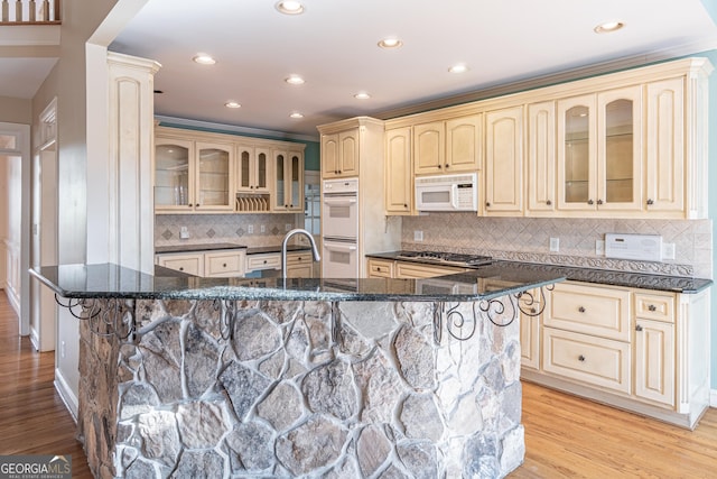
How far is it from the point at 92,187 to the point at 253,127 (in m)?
3.59

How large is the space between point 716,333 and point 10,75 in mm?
5954

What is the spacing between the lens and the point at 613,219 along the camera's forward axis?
3.65 metres

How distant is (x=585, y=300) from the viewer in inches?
136

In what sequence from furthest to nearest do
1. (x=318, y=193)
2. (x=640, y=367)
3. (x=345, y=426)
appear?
1. (x=318, y=193)
2. (x=640, y=367)
3. (x=345, y=426)

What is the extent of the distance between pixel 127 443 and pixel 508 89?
13.1 feet

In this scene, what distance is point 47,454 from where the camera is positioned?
2.71 metres

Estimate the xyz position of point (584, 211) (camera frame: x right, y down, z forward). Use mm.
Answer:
(1763, -219, 3590)

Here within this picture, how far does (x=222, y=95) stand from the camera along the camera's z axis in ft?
15.0

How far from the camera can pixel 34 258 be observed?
16.1ft

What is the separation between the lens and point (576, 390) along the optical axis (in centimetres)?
359

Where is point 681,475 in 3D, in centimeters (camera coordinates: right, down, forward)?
(177, 129, 252)

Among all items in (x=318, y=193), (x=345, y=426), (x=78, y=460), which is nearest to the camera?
(x=345, y=426)

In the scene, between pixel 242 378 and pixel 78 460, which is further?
pixel 78 460

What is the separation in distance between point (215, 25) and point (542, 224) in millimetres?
3139

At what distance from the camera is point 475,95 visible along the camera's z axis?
4492mm

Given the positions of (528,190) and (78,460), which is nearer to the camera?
(78,460)

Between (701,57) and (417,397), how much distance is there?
10.2 ft

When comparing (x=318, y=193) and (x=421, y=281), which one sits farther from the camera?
(x=318, y=193)

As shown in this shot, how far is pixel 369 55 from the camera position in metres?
3.43

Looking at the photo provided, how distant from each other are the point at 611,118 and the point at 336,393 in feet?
9.70

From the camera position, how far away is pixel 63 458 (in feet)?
8.67

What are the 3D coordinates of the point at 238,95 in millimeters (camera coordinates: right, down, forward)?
(-1201, -1429, 4582)
